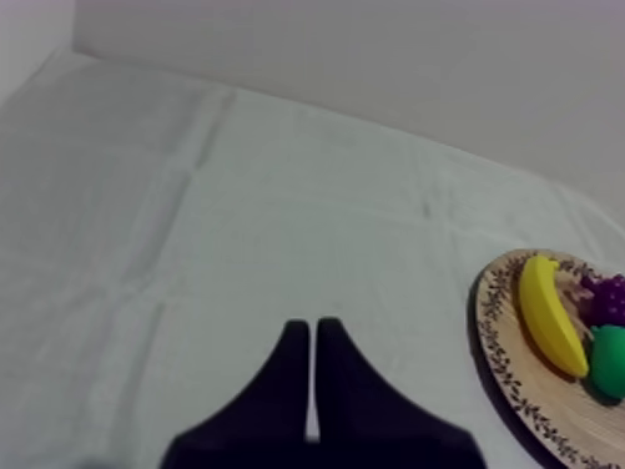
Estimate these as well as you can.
The surface at <388, 215> is at a depth of 0.520 m.
Seen from the camera, the surface at <307, 107> lies further off than the surface at <367, 270> by about 0.222 m.
Straight-line distance, the surface at <442, 235> to the surface at <439, 334>: 0.146 m.
Comparing the surface at <442, 235> and the surface at <357, 35>, the smaller distance from the camera belongs to the surface at <442, 235>.
Measured from the camera, the surface at <535, 397> is 0.360 m away.
As the crow flies, the surface at <367, 270> to the surface at <357, 35> is 0.349 m.
The actual distance between the surface at <307, 107> and the surface at <535, 397> is close to 0.479 m.
The distance from the camera to the surface at <439, 334> is 0.404 m.
